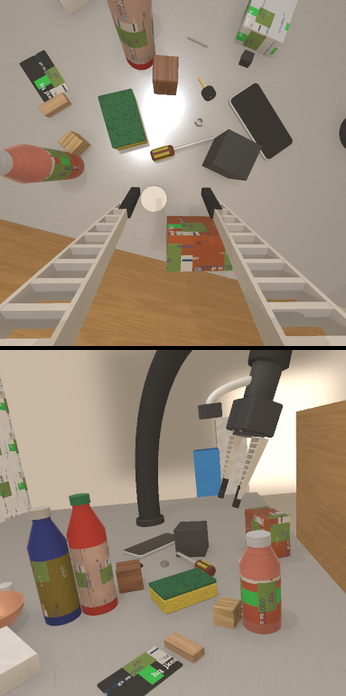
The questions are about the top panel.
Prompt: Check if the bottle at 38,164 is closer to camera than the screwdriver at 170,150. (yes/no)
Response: yes

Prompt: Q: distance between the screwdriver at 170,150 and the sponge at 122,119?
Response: roughly 10.1 centimeters

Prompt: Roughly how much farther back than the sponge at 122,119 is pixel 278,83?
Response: roughly 4.9 centimeters

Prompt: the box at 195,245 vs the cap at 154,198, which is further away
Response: the cap

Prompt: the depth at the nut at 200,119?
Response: roughly 27.5 centimeters

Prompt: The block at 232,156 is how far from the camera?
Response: roughly 22.0 centimeters

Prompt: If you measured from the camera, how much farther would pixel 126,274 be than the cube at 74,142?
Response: roughly 18.0 centimeters

